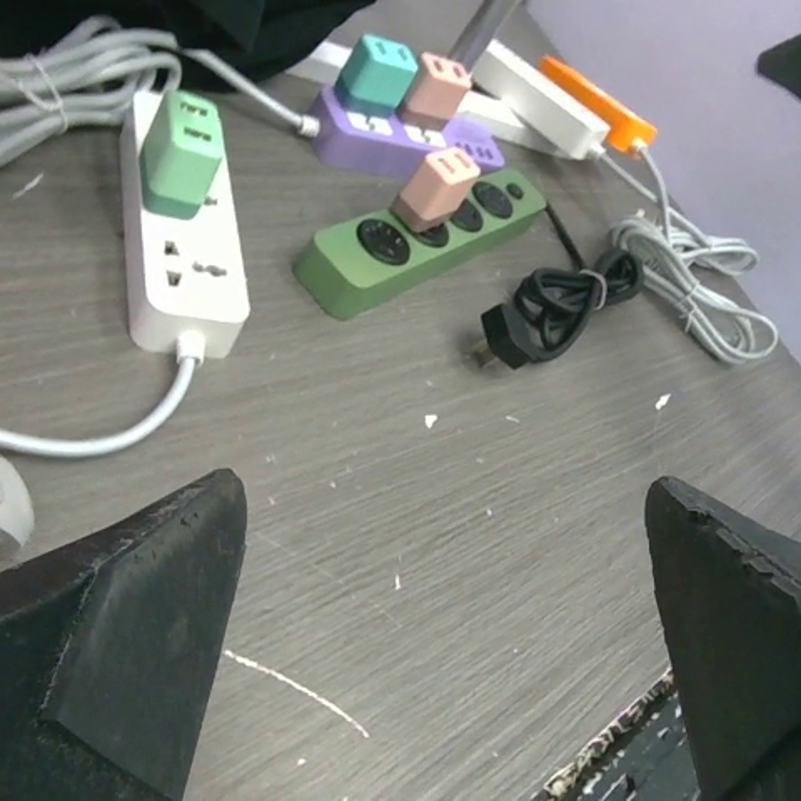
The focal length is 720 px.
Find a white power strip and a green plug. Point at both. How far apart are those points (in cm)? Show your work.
White power strip: at (186, 251), depth ≈ 35.0 cm
Green plug: at (182, 151), depth ≈ 32.5 cm
Gap in the image plane ≈ 4.1 cm
Depth gap = 35.0 - 32.5 = 2.5 cm
Total distance = √(gap in the image plane² + depth gap²) = √(4.1² + 2.5²) = 4.8 cm
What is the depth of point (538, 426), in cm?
47.0
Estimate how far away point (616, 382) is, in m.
0.548
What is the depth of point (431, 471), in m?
0.400
